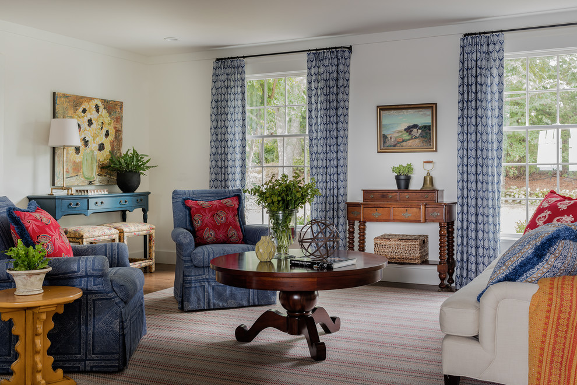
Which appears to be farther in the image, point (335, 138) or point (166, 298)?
point (335, 138)

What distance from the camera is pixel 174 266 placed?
6.45 m

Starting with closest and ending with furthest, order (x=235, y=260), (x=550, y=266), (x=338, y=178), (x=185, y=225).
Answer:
(x=550, y=266)
(x=235, y=260)
(x=185, y=225)
(x=338, y=178)

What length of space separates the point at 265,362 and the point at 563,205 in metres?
2.29

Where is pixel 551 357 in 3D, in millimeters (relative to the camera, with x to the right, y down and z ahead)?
(1084, 682, 2072)

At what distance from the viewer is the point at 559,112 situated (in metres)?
4.96

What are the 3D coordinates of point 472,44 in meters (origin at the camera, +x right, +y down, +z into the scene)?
(1.85, -1.49, 5.04)

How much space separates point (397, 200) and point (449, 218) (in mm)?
535

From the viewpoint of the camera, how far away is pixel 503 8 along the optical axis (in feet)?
15.5

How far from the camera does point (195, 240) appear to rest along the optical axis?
448 centimetres

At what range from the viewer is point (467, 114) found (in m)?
5.07

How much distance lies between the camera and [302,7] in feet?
15.4

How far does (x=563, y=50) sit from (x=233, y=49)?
3.67 meters

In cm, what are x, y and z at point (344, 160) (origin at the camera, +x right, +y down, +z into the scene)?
(62, -36, 562)

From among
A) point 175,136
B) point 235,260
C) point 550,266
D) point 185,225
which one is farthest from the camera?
point 175,136

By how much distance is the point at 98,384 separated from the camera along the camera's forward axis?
2.71m

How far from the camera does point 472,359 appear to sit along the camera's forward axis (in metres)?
2.24

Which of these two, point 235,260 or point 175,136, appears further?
point 175,136

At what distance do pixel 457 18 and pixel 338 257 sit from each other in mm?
3100

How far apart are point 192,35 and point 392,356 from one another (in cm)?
418

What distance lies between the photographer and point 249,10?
188 inches

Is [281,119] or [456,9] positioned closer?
[456,9]

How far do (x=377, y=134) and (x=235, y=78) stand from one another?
191 cm
